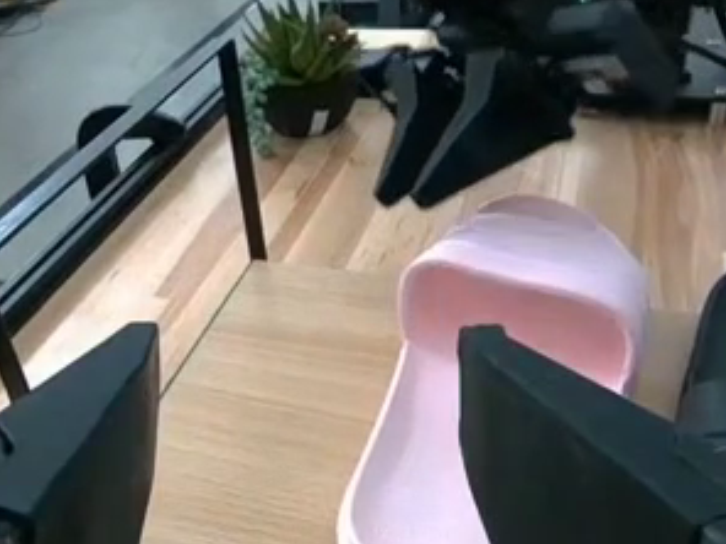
[request] Find the real distance, not the image one, between the shelf at (305, 393) and point (597, 488). Measure in m. Leave out the unit.
[reply] 0.313
[request] Find the depth of the shelf at (305, 393). Measure in m. Leave out the unit.
[reply] 0.381
[request] Camera distance of point (60, 319)? Measure in m. Leave out the unit.
[reply] 0.506
[request] What's the distance from my viewpoint to point (374, 488)? Measure in m. Leave out the unit.
[reply] 0.318
[request] closer to camera: point (285, 42) or point (597, 488)?
[reply] point (597, 488)
[request] Point (60, 319) to point (285, 42), how far? Measure in m. Leave out the unit.
[reply] 0.294
[request] Need to know if point (74, 488) is further from the camera than point (452, 52).
[reply] nope
